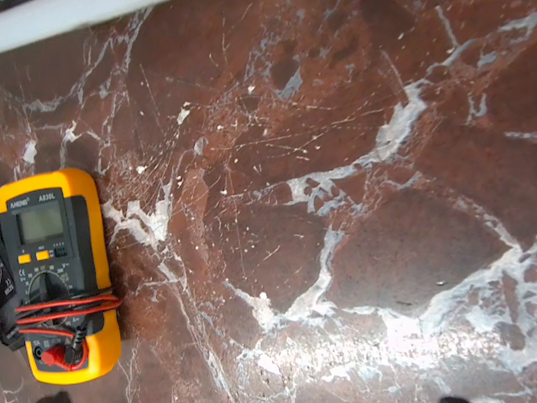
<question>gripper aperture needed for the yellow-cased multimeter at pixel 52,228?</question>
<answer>around 68mm</answer>
